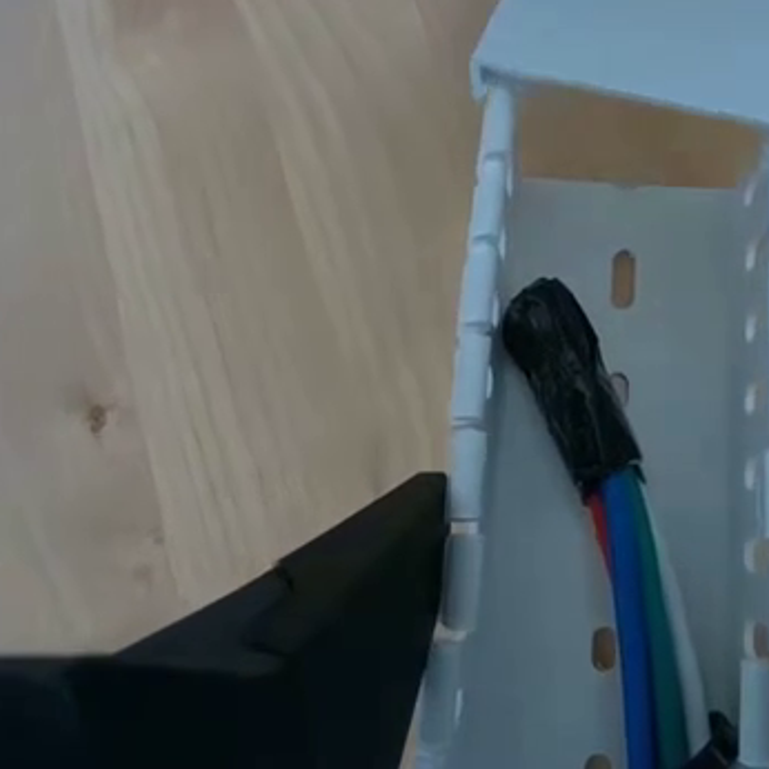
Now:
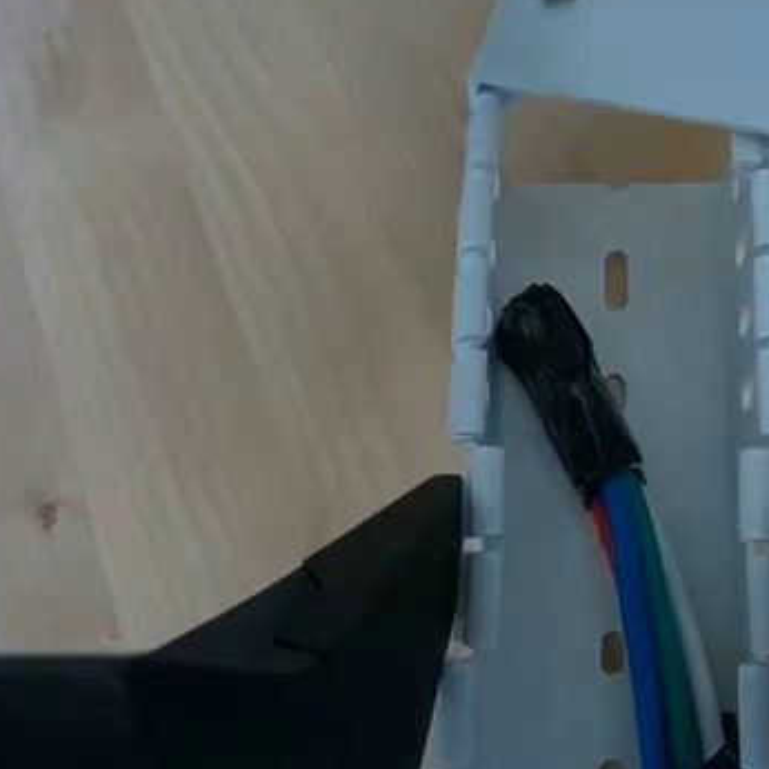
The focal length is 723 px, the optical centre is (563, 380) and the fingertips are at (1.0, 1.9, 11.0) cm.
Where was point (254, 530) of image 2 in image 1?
[305, 452]
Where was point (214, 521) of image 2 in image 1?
[267, 439]
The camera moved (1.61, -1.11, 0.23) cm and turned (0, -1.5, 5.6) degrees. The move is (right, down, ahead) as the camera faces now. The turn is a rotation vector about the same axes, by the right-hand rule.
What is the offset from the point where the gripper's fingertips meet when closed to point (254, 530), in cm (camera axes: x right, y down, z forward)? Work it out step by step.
Same point in image 1: (305, 452)
Lens distortion: small
With the camera's turn undone = (305, 452) rotated by (0, 1.5, -5.6) degrees = (334, 475)
Shift in x = 334 - 254 = 80 px
Pixels from centre = 334 - 563 = -229 px
Depth = (focal length * move right - pixels from centre * move ahead) / shift = (723 * 1.61 - (-229) * 0.23) / 80 = (1164.03 - (-52.67)) / 80 = 1216.7 / 80 = 15.2 cm
Right of the camera = (x - centre x) * depth / focal length = (254 - 563) * 15.2 / 723 = -6.5 cm
Down from the camera = (y - centre y) * depth / focal length = (530 - 380) * 15.2 / 723 = 3.2 cm
Offset = (right, down, depth) - fingertips = (-6.5, 3.2, 15.2) - (1.0, 1.9, 11.0) = (-7.5, 1.3, 4.2) cm
If I closed now, would that point be between the fingertips? no
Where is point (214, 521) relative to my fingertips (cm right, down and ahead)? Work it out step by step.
Same point in image 1: (267, 439)
Lens distortion: small
With the camera's turn undone = (267, 439) rotated by (0, 1.5, -5.6) degrees = (296, 466)
Shift in x = 296 - 214 = 82 px
Pixels from centre = 296 - 563 = -267 px
Depth = (focal length * move right - pixels from centre * move ahead) / shift = (723 * 1.61 - (-267) * 0.23) / 82 = (1164.03 - (-61.41)) / 82 = 1225.44 / 82 = 14.9 cm
Right of the camera = (x - centre x) * depth / focal length = (214 - 563) * 14.9 / 723 = -7.2 cm
Down from the camera = (y - centre y) * depth / focal length = (521 - 380) * 14.9 / 723 = 2.9 cm
Offset = (right, down, depth) - fingertips = (-7.2, 2.9, 14.9) - (1.0, 1.9, 11.0) = (-8.2, 1.0, 3.9) cm
If I closed now, would that point be between the fingertips? no
